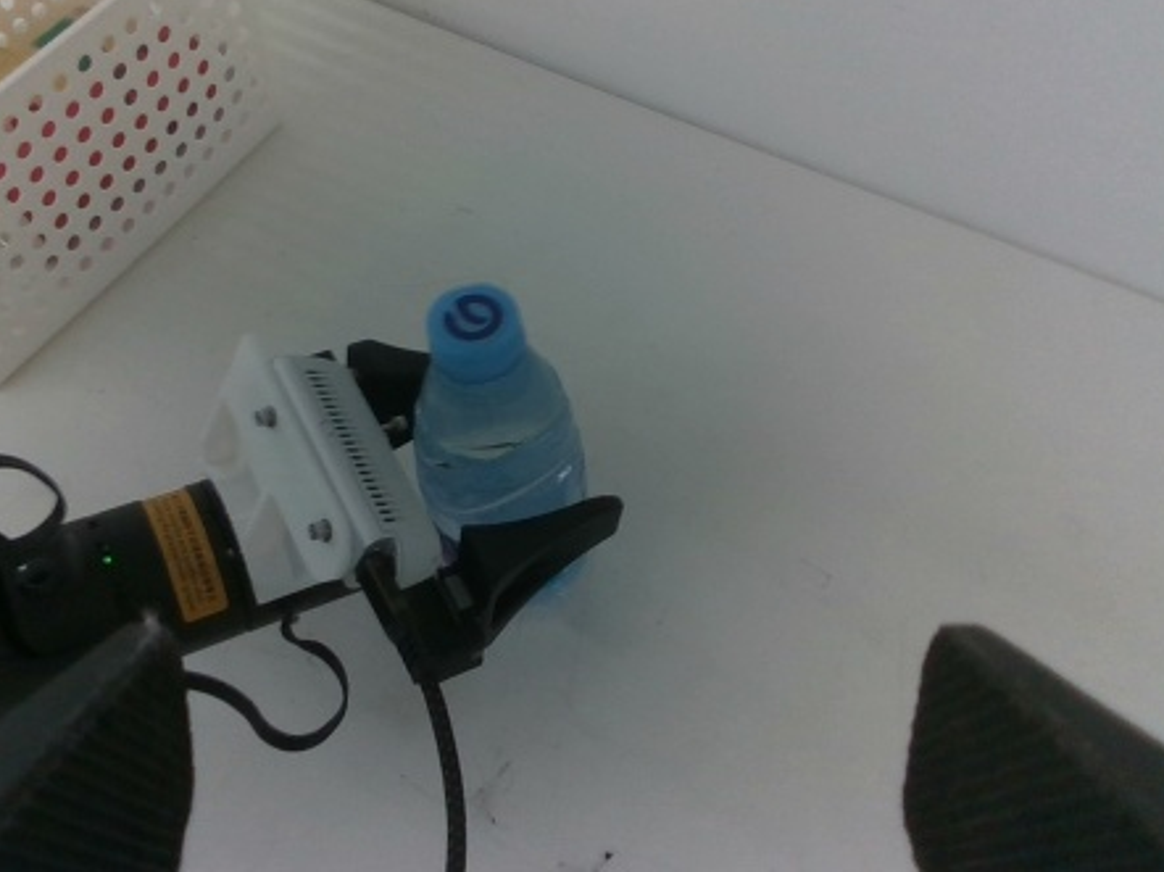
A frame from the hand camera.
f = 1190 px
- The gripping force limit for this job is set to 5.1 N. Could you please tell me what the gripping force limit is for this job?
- The gripping force limit is 5.1 N.
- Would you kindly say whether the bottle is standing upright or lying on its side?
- The bottle is standing upright.
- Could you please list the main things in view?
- Bottle, robot grippers, perforated basket, cables
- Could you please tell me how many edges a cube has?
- A cube has 12 edges.
- How much is the width of the bottle at (491,425)? I need it in centimetres. Format: JSON
- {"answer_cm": 5.3}
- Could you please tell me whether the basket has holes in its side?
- Yes, it does.
